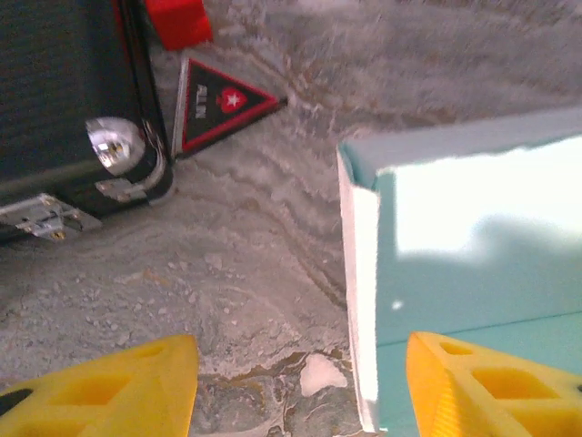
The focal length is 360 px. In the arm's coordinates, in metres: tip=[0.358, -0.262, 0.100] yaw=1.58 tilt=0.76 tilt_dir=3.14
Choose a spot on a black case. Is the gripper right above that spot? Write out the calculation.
Black case: pixel (75, 67)
Spot straight below the gripper: (299, 345)
Offset right in the picture ≈ -0.086 m
Offset up in the picture ≈ 0.102 m
Picture right, in the arm's axes = (cos(yaw), sin(yaw)) = (cos(1.58), sin(1.58)) = (-0.009, 1.000)
Picture up, in the arm's axes = (-sin(yaw), cos(yaw)) = (-1.000, -0.009)
Move = offset right × picture right + offset up × picture up = -0.086 × (-0.009, 1.000) + 0.102 × (-1.000, -0.009) = (-0.101, -0.087) m
New position = tip + move = (0.358, -0.262) + (-0.101, -0.087) = (0.257, -0.349) m
Distance to move = √((-0.101)² + (-0.087)²) = 0.133 m
Lined up (within 0.02 m)? 0.133 ≥ 0.02, so no
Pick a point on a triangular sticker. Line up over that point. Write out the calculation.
Triangular sticker: pixel (216, 104)
Spot straight below the gripper: (299, 345)
Offset right in the picture ≈ -0.046 m
Offset up in the picture ≈ 0.126 m
Picture right, in the arm's axes = (cos(yaw), sin(yaw)) = (cos(1.58), sin(1.58)) = (-0.009, 1.000)
Picture up, in the arm's axes = (-sin(yaw), cos(yaw)) = (-1.000, -0.009)
Move = offset right × picture right + offset up × picture up = -0.046 × (-0.009, 1.000) + 0.126 × (-1.000, -0.009) = (-0.126, -0.047) m
New position = tip + move = (0.358, -0.262) + (-0.126, -0.047) = (0.232, -0.309) m
Distance to move = √((-0.126)² + (-0.047)²) = 0.134 m
Lined up before the move (within 0.02 m)? 0.134 ≥ 0.02, so no
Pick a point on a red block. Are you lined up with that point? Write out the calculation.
Red block: pixel (180, 22)
Spot straight below the gripper: (299, 345)
Offset right in the picture ≈ -0.066 m
Offset up in the picture ≈ 0.171 m
Picture right, in the arm's axes = (cos(yaw), sin(yaw)) = (cos(1.58), sin(1.58)) = (-0.009, 1.000)
Picture up, in the arm's axes = (-sin(yaw), cos(yaw)) = (-1.000, -0.009)
Move = offset right × picture right + offset up × picture up = -0.066 × (-0.009, 1.000) + 0.171 × (-1.000, -0.009) = (-0.170, -0.068) m
New position = tip + move = (0.358, -0.262) + (-0.170, -0.068) = (0.188, -0.330) m
Distance to move = √((-0.170)² + (-0.068)²) = 0.183 m
Lined up (within 0.02 m)? 0.183 ≥ 0.02, so no
